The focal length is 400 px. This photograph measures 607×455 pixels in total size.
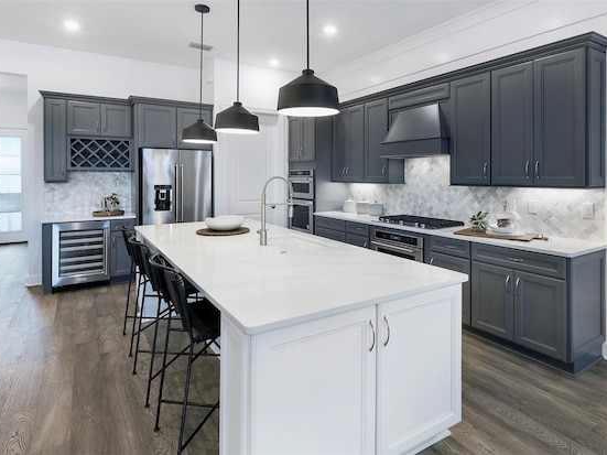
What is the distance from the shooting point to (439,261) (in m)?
3.75

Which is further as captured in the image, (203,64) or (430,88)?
(203,64)

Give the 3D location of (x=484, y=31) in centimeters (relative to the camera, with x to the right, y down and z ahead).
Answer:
(175, -190, 383)

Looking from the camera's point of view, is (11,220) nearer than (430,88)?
No

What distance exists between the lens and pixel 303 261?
2474 millimetres

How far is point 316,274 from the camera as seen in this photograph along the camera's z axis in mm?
2132

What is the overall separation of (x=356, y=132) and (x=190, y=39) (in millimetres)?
2327

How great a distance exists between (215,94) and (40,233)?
2973 millimetres

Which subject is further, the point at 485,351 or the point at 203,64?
the point at 203,64

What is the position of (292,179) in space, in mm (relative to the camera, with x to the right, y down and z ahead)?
(-165, -750, 6229)

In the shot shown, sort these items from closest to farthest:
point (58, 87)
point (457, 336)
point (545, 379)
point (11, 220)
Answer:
1. point (457, 336)
2. point (545, 379)
3. point (58, 87)
4. point (11, 220)

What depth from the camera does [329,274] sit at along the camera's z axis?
212 centimetres

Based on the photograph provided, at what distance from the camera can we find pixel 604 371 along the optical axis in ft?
9.47

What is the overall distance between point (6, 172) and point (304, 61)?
22.5 feet

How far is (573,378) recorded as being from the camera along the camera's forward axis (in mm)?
2781

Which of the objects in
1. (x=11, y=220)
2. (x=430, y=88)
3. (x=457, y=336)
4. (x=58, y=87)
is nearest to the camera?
(x=457, y=336)

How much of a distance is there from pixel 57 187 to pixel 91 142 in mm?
763

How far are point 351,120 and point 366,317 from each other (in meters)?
4.08

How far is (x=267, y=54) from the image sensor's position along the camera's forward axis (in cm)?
538

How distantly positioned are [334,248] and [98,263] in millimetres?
3724

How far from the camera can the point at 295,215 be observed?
610 centimetres

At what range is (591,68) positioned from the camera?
282 cm

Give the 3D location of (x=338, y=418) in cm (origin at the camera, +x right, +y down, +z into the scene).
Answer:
(15, 80, 168)
